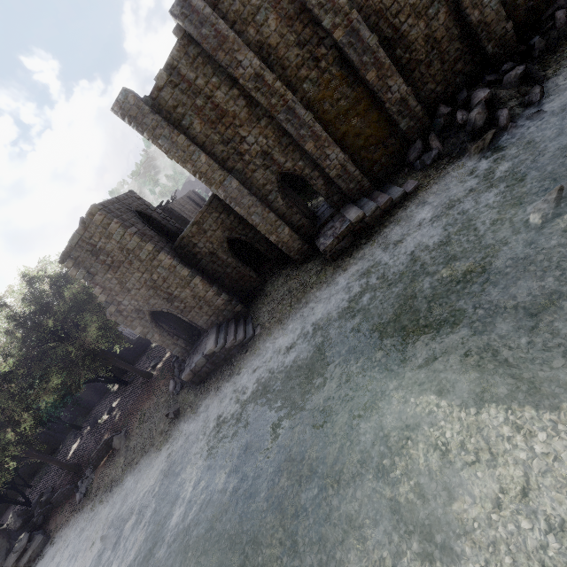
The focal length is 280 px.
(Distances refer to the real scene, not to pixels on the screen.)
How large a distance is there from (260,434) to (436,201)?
1360cm

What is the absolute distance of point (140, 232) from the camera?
16.9 meters

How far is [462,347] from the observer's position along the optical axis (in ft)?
28.8

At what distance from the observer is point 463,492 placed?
21.9 ft

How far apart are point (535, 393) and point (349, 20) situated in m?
16.1

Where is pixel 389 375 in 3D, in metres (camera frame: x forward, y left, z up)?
(10.02, -3.74, -3.24)

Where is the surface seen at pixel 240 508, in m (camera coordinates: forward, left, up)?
(11.22, 1.70, -8.92)

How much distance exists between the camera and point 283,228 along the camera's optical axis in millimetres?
16984

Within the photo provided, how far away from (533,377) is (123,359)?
39466mm

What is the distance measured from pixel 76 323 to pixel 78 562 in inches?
596

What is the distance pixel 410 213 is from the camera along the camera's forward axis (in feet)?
46.2

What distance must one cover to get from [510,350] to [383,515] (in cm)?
565

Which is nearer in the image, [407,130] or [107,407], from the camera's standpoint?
[407,130]

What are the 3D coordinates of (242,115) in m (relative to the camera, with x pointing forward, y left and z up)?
(14.50, 2.11, 8.59)

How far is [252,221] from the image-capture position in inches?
655

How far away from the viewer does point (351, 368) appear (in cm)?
1144

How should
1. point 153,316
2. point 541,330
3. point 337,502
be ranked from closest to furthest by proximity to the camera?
point 541,330, point 337,502, point 153,316

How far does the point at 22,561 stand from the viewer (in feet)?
67.9

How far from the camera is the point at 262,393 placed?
47.4ft

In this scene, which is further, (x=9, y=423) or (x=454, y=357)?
(x=9, y=423)

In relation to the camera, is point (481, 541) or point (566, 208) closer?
point (481, 541)

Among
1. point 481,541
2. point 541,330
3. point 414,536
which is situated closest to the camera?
point 481,541

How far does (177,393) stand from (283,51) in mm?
21123
